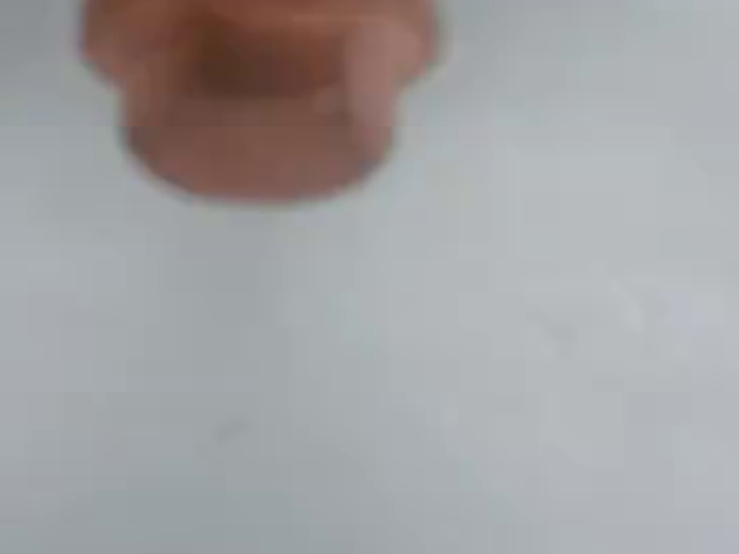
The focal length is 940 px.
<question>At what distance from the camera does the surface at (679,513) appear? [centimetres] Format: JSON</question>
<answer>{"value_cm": 18.2}</answer>
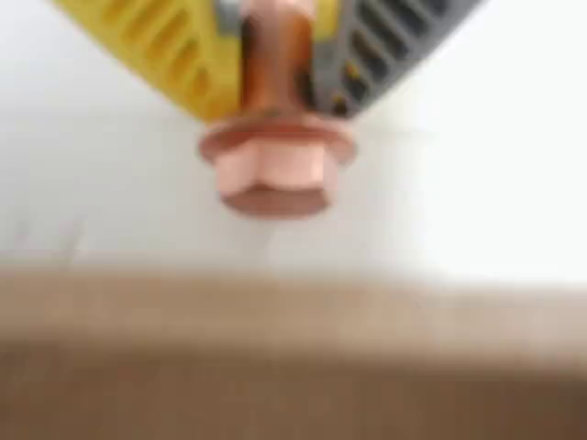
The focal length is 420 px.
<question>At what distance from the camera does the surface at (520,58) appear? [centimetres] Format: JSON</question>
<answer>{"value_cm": 10.8}</answer>
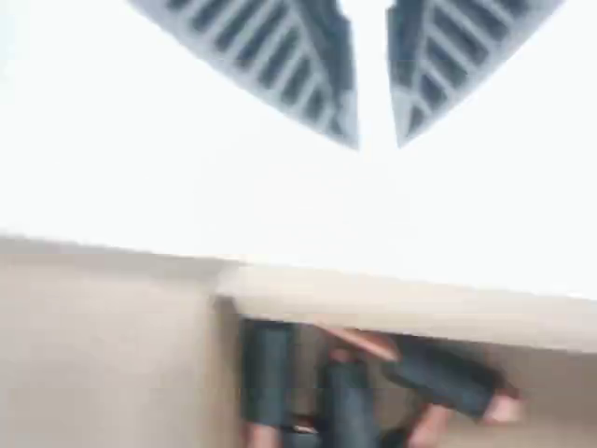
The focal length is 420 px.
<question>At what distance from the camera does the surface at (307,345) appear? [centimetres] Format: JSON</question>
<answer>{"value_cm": 25.9}</answer>
